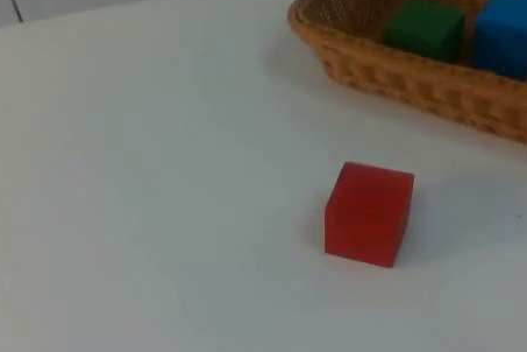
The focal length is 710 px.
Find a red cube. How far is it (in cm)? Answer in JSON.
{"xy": [369, 212], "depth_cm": 46.7}
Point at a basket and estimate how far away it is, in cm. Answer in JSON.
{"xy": [440, 89], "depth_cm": 56.2}
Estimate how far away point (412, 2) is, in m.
0.60
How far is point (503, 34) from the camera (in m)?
0.58
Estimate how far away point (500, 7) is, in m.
0.58
